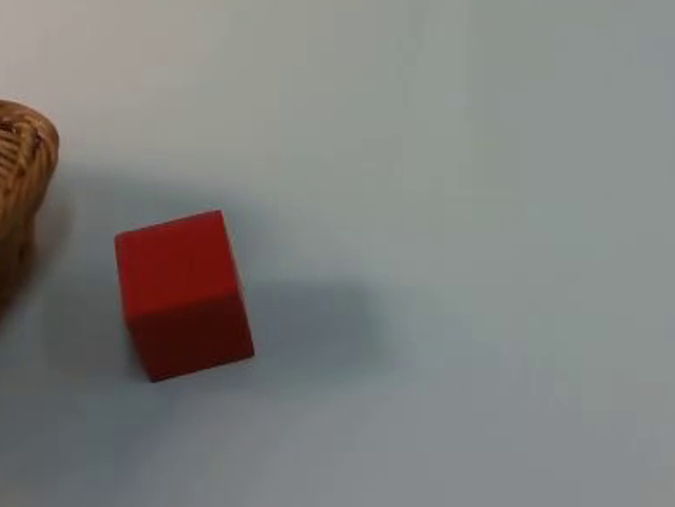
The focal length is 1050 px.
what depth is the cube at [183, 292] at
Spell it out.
Eighteen inches.
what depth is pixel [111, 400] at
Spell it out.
Nineteen inches.
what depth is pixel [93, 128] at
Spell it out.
Twenty-four inches.
